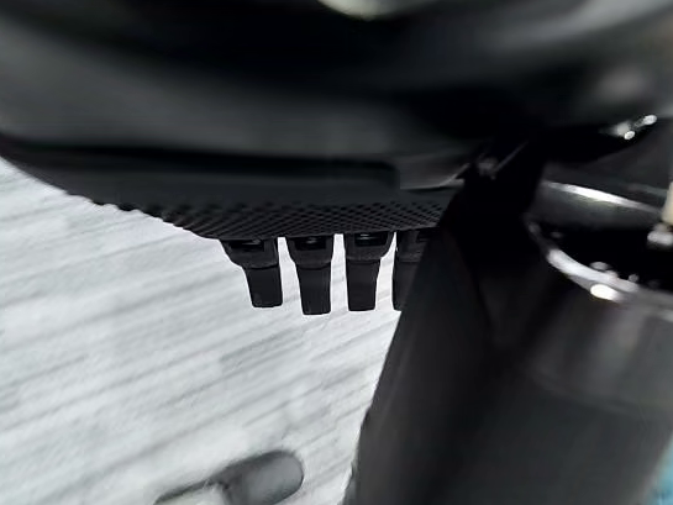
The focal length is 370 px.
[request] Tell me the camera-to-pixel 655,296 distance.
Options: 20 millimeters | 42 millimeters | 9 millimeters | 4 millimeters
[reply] 42 millimeters
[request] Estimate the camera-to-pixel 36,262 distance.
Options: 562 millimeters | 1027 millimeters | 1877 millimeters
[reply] 562 millimeters
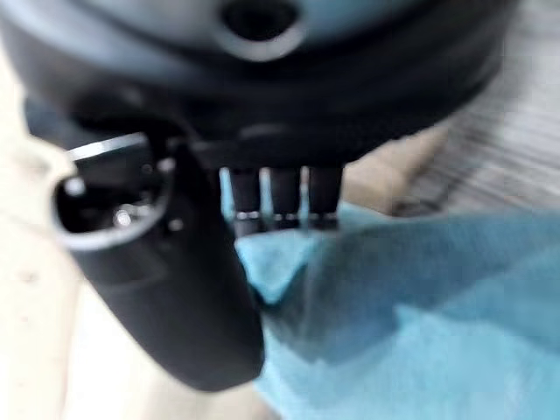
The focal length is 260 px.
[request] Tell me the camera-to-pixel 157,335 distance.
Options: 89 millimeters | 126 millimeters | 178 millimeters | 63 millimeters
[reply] 63 millimeters
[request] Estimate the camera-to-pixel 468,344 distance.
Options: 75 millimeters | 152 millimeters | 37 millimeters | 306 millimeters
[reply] 75 millimeters
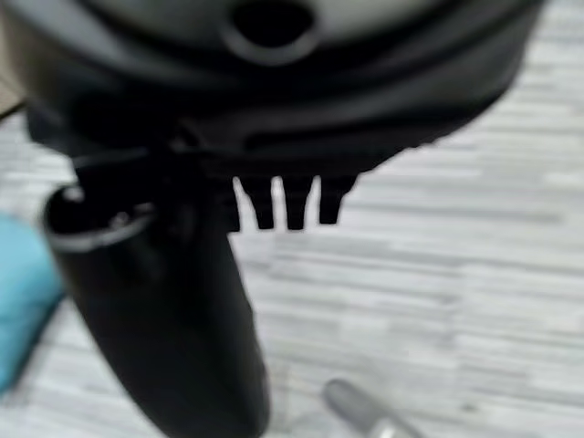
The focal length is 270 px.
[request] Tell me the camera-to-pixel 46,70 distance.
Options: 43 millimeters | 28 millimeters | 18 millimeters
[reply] 43 millimeters
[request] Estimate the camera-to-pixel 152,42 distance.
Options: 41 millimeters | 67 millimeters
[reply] 41 millimeters
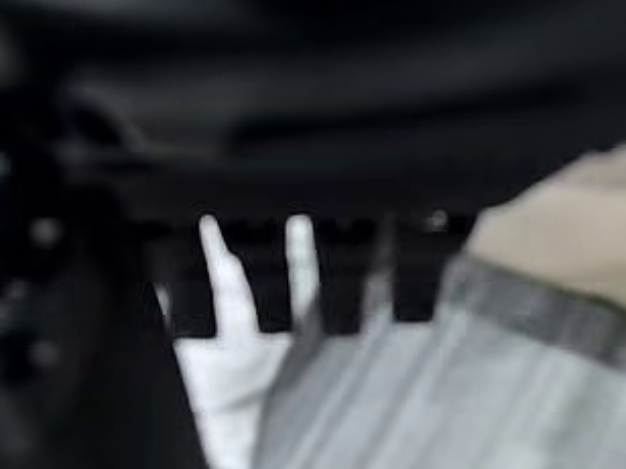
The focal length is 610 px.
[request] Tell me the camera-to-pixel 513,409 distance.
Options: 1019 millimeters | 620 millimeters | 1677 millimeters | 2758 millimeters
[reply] 620 millimeters
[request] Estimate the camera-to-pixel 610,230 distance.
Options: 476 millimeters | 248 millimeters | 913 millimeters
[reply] 476 millimeters
